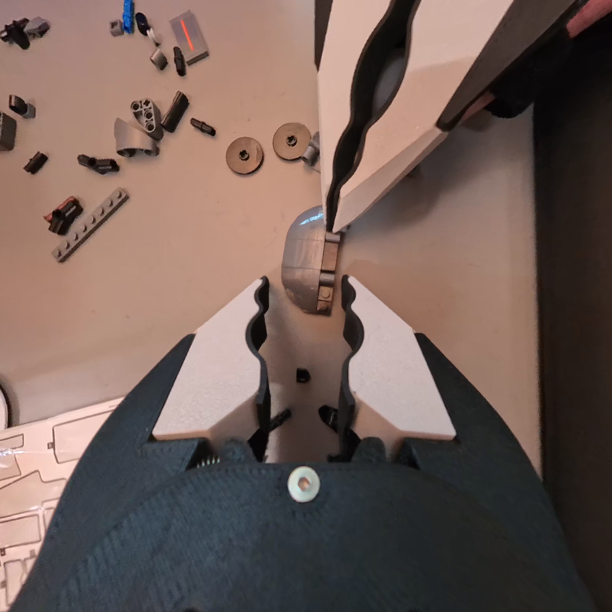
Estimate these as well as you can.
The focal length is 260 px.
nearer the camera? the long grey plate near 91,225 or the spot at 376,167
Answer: In the depth comparison of the long grey plate near 91,225 and the spot at 376,167, the closer one is the spot at 376,167.
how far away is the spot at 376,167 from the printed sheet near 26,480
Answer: The distance separating the printed sheet near 26,480 and the spot at 376,167 is roughly 27.1 cm.
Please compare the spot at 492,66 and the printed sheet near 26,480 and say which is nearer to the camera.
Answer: Of the spot at 492,66 and the printed sheet near 26,480, the camera is closer to the spot at 492,66.
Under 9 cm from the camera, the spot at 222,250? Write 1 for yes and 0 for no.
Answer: 0
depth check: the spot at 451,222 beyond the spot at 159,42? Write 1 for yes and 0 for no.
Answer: 0
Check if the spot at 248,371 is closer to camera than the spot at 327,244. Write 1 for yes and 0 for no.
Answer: 1
